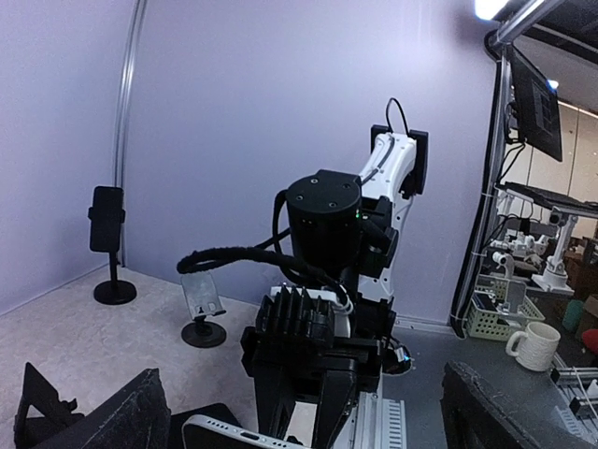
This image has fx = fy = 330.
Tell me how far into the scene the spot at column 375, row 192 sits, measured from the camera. About 14.0 inches.
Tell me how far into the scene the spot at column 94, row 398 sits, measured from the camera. About 15.7 inches.
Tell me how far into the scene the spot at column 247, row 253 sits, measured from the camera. About 6.5 inches.
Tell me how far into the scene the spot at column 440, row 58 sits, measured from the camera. About 26.2 inches.
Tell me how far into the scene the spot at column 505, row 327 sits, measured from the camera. About 27.1 inches.
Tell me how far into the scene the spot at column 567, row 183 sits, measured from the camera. About 143.5 inches.
